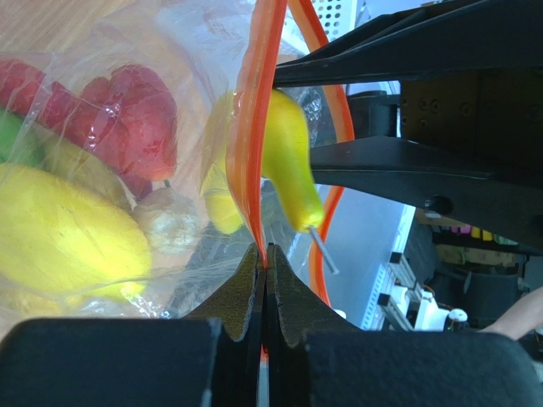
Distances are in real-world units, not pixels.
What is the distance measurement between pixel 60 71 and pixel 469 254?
4383 millimetres

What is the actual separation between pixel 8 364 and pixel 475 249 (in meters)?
4.47

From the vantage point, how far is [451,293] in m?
2.81

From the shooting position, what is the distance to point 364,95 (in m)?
0.46

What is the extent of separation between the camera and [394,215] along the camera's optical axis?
2.946 feet

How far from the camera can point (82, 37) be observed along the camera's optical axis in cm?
29.7

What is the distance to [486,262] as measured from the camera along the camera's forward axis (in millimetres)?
3942

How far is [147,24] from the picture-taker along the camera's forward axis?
0.32 m

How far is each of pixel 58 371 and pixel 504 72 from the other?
15.5 cm

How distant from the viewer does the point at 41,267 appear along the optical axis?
212 millimetres

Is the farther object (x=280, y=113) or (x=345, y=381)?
(x=280, y=113)

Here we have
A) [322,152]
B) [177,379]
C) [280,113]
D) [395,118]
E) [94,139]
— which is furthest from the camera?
[395,118]

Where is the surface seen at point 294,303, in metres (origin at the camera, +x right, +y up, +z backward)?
(0.005, -0.023, -0.085)

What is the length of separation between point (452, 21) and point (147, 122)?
18.6 centimetres

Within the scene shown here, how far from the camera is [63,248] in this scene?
0.682 feet

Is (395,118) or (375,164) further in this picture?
(395,118)

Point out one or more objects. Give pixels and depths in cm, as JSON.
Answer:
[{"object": "orange-red zipper strip", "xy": [256, 128], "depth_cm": 11.8}]

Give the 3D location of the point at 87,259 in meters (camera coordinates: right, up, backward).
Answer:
(-0.108, -0.033, -0.213)
